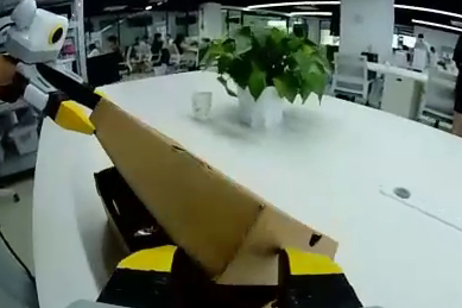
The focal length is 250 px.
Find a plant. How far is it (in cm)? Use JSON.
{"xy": [261, 57], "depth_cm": 62.2}
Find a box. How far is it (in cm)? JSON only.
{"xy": [228, 230], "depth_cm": 9.7}
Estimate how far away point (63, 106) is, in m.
0.223
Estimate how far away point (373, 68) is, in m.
2.798
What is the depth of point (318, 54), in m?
0.654
